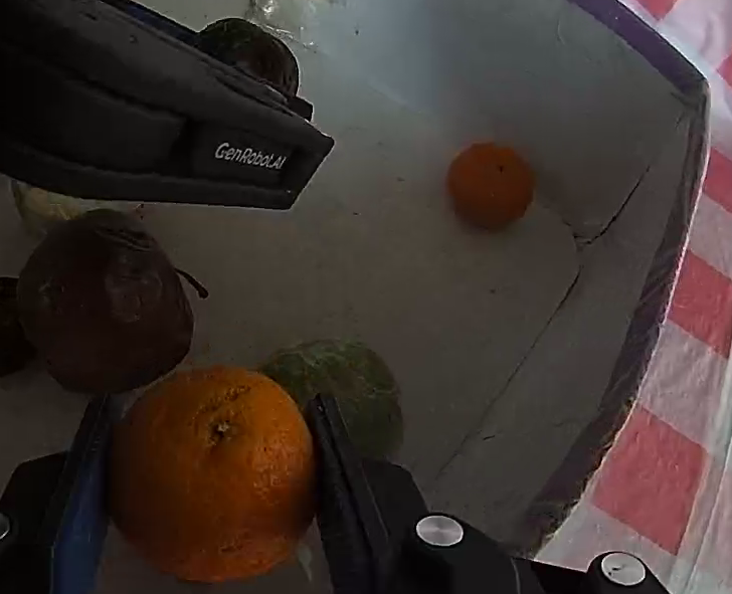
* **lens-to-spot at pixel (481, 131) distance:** 31 cm
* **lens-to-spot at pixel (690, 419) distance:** 27 cm
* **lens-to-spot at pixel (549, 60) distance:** 26 cm
